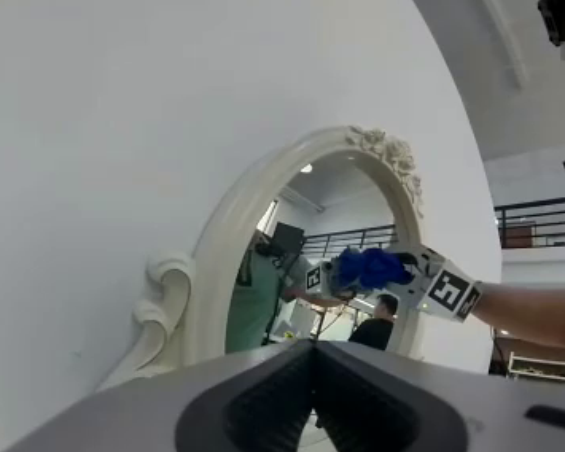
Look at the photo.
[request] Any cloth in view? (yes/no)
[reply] yes
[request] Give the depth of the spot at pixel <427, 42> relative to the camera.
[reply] The camera is 0.940 m from the spot at pixel <427, 42>.
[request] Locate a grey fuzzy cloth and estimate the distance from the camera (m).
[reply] I don't see any grey fuzzy cloth in this image.
